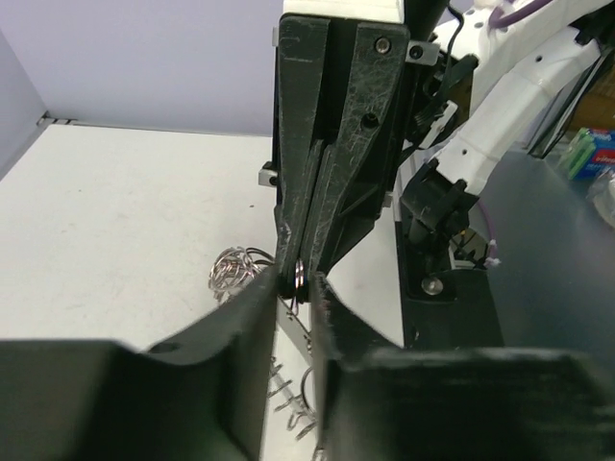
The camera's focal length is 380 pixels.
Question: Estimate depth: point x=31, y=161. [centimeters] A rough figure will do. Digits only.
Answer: 70

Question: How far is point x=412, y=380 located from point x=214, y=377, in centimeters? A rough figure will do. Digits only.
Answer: 3

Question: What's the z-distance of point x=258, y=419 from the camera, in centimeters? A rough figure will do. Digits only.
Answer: 9

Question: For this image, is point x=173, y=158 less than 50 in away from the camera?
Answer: Yes.

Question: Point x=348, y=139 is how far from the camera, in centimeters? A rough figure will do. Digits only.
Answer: 17

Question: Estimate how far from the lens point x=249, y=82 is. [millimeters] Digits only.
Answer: 732

